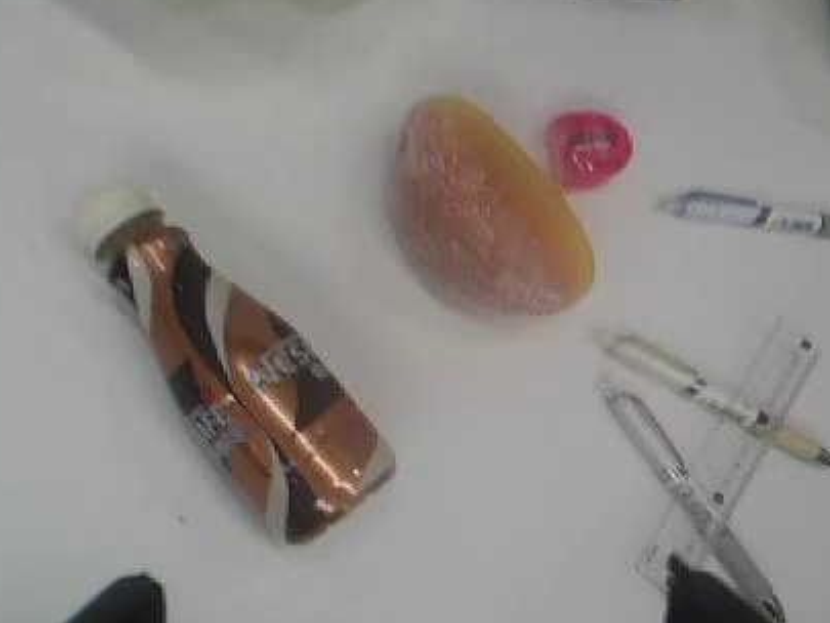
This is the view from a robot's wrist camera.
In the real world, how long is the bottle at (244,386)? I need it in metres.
I'd guess 0.159 metres.
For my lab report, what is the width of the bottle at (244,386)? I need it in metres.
About 0.052 metres across.
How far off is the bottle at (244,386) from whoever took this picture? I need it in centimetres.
That's 38.0 centimetres.
